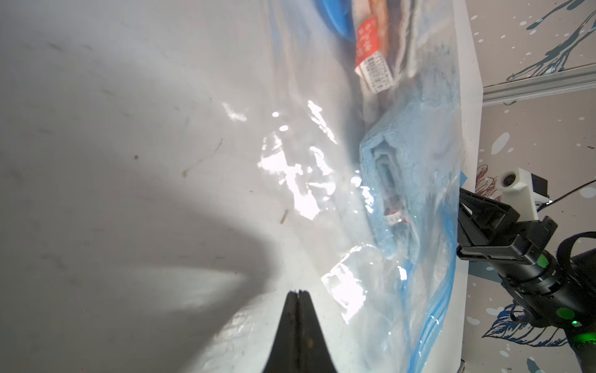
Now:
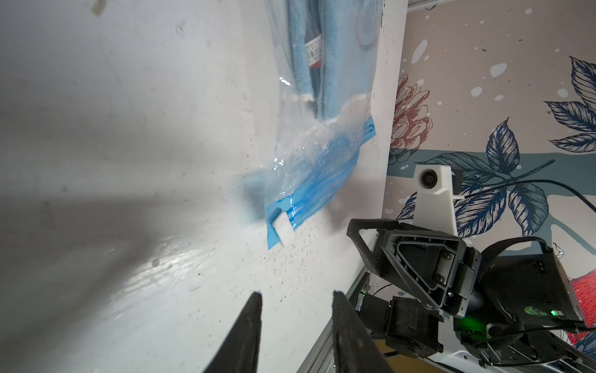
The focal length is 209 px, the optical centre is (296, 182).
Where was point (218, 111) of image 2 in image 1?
[333, 262]
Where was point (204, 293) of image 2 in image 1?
out of view
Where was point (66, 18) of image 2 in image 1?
[269, 233]
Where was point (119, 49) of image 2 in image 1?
[288, 241]
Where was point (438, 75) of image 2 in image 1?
[528, 168]
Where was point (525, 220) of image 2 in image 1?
out of view
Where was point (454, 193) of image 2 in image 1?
moved
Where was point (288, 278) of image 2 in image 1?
out of view
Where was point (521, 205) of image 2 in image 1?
out of view
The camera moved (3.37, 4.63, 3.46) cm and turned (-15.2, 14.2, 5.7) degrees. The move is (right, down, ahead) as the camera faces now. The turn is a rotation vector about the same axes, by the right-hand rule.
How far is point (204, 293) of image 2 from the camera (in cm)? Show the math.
In image 1: out of view, so can't triangulate
Depth by eye: about 12.3 cm
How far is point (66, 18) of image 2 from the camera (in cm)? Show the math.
In image 1: (269, 233)
Lens distortion: small, but non-square pixels can throw off triangulation
Depth by eye: about 6.4 cm
